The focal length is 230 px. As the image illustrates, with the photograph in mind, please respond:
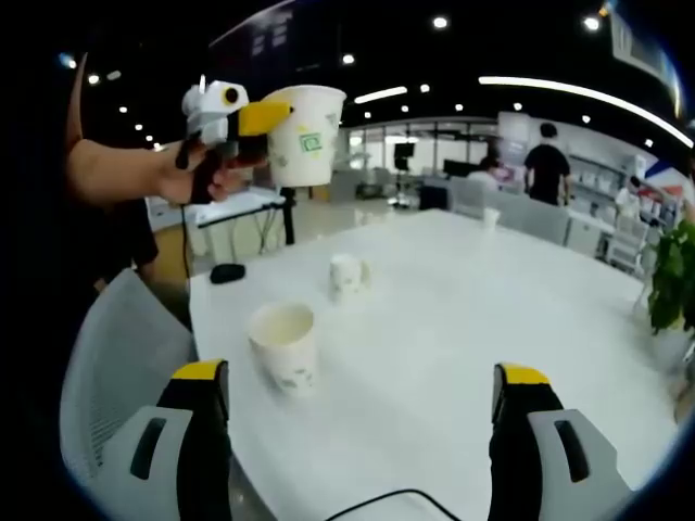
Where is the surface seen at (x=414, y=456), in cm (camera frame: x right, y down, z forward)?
(6.2, 20.2, 17.0)

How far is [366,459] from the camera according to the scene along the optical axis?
0.562 ft

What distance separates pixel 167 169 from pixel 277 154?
17.8 centimetres

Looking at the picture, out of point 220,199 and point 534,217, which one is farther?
point 534,217

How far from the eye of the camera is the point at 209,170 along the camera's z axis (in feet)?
0.766

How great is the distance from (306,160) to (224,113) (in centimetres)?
15.5

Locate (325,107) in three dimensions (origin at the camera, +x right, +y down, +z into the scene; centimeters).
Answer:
(-2.5, -13.1, 16.1)

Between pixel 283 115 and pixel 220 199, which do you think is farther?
pixel 220 199

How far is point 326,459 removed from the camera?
6.73 inches

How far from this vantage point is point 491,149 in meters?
2.607

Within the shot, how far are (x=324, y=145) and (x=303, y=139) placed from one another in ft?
0.063

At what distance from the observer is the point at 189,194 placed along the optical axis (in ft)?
0.782

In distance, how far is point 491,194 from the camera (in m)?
1.109

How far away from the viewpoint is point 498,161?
261.9 cm

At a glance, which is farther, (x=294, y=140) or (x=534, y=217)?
(x=534, y=217)

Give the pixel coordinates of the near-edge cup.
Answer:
(283, 345)

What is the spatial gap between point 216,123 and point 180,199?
0.135m

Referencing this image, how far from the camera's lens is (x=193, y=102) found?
0.586 feet

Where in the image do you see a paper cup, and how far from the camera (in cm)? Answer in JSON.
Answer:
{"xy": [304, 135], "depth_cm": 16.7}
